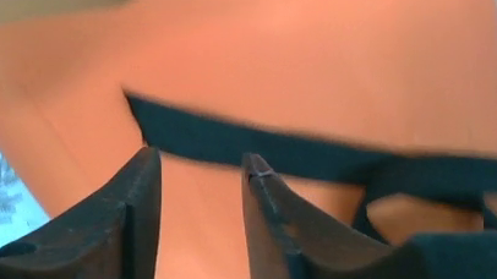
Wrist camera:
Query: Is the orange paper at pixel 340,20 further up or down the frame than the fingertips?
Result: up
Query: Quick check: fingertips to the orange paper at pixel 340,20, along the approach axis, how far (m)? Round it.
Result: 0.10
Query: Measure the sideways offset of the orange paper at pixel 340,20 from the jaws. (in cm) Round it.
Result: 7 right
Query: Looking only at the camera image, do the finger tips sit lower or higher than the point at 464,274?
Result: higher
